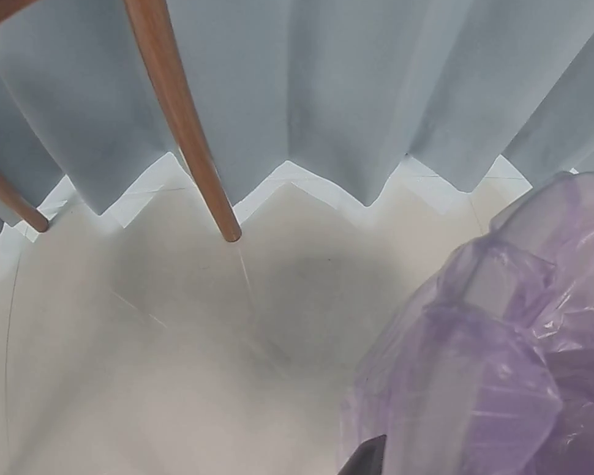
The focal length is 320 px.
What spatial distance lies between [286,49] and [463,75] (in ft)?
0.712

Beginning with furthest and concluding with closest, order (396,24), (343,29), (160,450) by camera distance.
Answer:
(160,450), (343,29), (396,24)

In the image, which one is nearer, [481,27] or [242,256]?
[481,27]

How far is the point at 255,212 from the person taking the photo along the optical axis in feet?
1.656

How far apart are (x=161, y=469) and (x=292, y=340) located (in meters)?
0.239

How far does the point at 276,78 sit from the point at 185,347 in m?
0.353

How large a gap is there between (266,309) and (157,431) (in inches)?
8.39

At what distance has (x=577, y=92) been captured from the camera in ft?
1.096

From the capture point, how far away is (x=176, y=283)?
17.89 inches

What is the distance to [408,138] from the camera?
17.23 inches

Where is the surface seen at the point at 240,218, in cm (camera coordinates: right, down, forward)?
(-8.5, -2.8, 50.0)

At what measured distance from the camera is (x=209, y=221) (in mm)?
500

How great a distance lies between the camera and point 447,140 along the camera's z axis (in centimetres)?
42.8

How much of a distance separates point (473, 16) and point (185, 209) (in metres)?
0.468

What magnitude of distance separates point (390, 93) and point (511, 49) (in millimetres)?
155

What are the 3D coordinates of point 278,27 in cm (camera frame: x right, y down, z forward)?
(-3.2, -22.5, 32.3)

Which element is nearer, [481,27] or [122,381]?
[481,27]

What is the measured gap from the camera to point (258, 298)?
44.1cm

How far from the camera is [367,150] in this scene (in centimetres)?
38.5

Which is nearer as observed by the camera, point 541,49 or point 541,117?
point 541,49

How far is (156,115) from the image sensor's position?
0.450 m

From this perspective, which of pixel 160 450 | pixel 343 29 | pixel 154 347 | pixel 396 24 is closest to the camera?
pixel 396 24

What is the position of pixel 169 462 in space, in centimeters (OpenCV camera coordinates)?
(-17.7, 26.6, 34.4)
